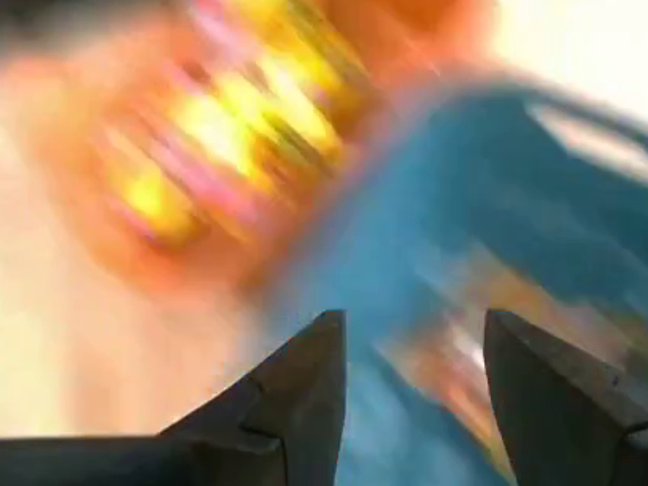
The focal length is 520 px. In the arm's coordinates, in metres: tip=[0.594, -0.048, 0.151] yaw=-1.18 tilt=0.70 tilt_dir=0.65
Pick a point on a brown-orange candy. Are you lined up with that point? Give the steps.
Brown-orange candy: at (451, 359)
Spot straight below the gripper: (456, 374)
Error right in the picture ≈ -0.001 m
Error up in the picture ≈ 0.007 m
Picture right, in the arm's axes = (cos(yaw), sin(yaw)) = (cos(-1.18), sin(-1.18)) = (0.381, -0.925)
Picture up, in the arm's axes = (-sin(yaw), cos(yaw)) = (0.925, 0.381)
Move = error right * picture right + error up * picture up = -0.001 * (0.381, -0.925) + 0.007 * (0.925, 0.381) = (0.006, 0.004) m
Target = tip + move = (0.594, -0.048) + (0.006, 0.004) = (0.600, -0.044) m
Distance to move = sqrt(0.006^2 + 0.004^2) = 0.007 m
Lined up (within 0.02 m)? 0.007 < 0.02, so yes
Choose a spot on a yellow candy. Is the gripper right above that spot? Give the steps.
Yellow candy: at (229, 131)
Spot straight below the gripper: (456, 374)
Error right in the picture ≈ -0.123 m
Error up in the picture ≈ 0.139 m
Picture right, in the arm's axes = (cos(yaw), sin(yaw)) = (cos(-1.18), sin(-1.18)) = (0.381, -0.925)
Picture up, in the arm's axes = (-sin(yaw), cos(yaw)) = (0.925, 0.381)
Move = error right * picture right + error up * picture up = -0.123 * (0.381, -0.925) + 0.139 * (0.925, 0.381) = (0.082, 0.167) m
Target = tip + move = (0.594, -0.048) + (0.082, 0.167) = (0.676, 0.119) m
Distance to move = sqrt(0.082^2 + 0.167^2) = 0.186 m
Lined up (within 0.02 m)? 0.186 >= 0.02, so no
